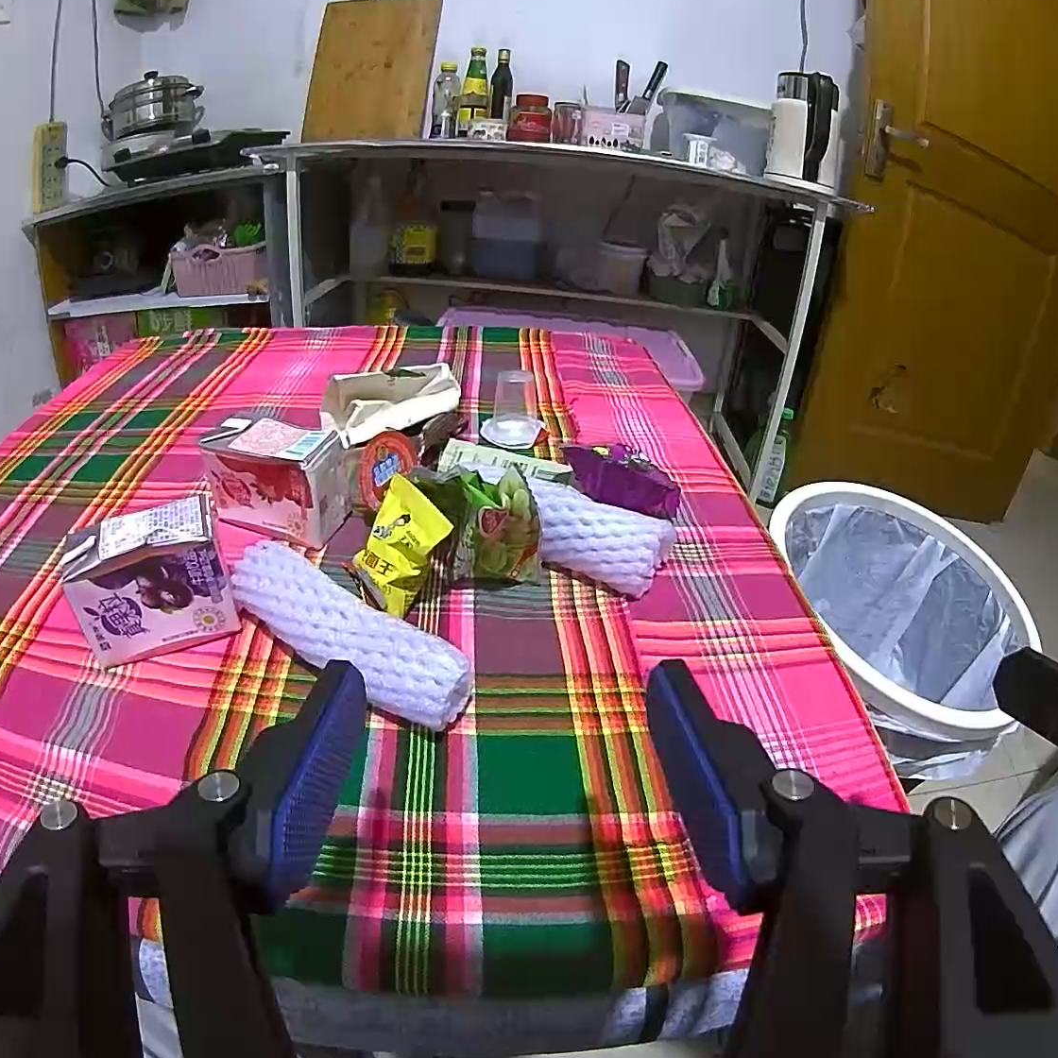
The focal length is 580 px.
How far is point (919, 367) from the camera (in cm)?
110.1
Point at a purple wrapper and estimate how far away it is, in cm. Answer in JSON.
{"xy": [622, 477], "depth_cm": 29.2}
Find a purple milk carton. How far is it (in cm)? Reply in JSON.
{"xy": [149, 586], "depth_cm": 20.2}
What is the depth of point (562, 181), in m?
1.257
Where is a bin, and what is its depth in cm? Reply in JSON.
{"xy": [910, 605], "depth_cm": 41.9}
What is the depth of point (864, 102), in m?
0.808
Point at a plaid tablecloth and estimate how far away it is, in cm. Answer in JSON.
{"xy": [518, 756], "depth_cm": 19.4}
